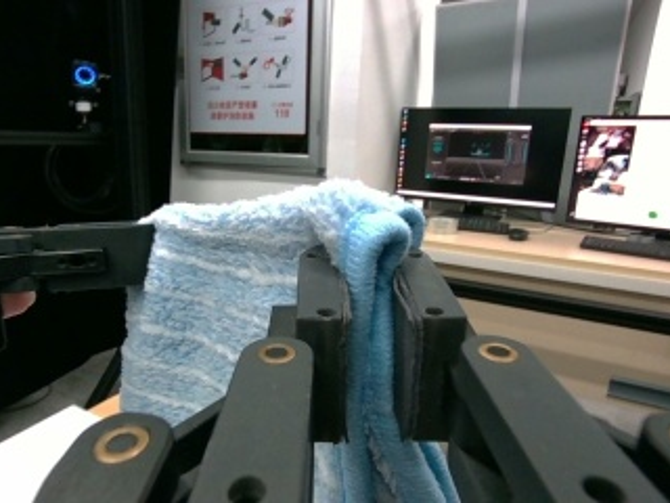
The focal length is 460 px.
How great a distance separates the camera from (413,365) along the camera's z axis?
3.10 inches

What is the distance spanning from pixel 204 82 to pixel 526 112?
3.806 ft

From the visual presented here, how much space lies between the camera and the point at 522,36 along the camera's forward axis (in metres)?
1.733

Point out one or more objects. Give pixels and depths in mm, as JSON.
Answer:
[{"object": "towel", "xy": [225, 283], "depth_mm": 160}]

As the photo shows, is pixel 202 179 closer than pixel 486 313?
No

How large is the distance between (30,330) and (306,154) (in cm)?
112.7

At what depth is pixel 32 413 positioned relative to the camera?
157.9 cm

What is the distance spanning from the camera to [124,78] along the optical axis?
4.639 ft

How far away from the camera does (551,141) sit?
1.585 m

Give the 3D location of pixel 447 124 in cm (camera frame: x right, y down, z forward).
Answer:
(42.7, -48.4, 174.7)

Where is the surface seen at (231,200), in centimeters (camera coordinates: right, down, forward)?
(-39.3, -19.5, 170.9)

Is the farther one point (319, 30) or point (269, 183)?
point (269, 183)

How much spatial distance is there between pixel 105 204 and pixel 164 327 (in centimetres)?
158.5

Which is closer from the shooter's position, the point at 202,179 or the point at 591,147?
the point at 591,147

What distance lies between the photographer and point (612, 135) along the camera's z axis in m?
1.456

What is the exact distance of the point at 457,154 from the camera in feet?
5.747

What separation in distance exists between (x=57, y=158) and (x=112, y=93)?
0.895 ft

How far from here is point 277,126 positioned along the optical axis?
1565mm
